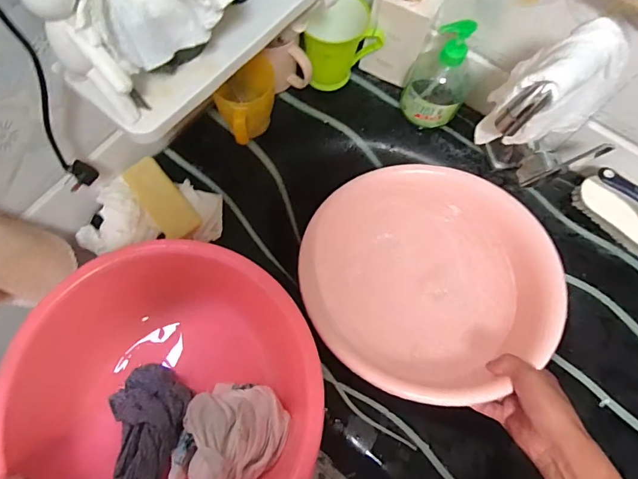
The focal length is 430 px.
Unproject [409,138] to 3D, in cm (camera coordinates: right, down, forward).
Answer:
(13.5, -15.4, 66.4)

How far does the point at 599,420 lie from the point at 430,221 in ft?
1.007

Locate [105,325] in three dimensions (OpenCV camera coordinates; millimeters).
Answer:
(-240, 96, 469)

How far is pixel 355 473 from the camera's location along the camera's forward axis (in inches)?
21.23

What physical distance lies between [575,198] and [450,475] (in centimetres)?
40.4

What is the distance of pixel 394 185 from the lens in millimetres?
664

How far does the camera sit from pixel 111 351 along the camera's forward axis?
0.480m

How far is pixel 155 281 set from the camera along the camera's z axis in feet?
1.618

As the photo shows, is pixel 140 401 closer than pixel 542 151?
Yes

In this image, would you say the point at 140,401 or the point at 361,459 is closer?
the point at 140,401

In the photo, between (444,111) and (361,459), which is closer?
(361,459)

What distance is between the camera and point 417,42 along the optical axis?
59.9 cm

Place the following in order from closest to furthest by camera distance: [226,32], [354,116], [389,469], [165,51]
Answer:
[165,51]
[226,32]
[389,469]
[354,116]

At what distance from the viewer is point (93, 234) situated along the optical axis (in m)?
0.569

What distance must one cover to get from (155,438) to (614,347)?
559mm

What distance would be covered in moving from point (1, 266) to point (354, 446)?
1.476ft

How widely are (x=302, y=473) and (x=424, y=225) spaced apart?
1.270ft

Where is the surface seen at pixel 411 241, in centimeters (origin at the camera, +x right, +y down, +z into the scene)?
(13.1, 0.2, 64.3)

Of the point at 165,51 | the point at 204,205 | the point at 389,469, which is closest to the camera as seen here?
the point at 165,51

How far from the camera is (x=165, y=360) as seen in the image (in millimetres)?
509

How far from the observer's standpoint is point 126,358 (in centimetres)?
48.9

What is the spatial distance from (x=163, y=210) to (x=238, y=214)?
10.4cm

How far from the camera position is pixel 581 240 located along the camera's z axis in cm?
63.3
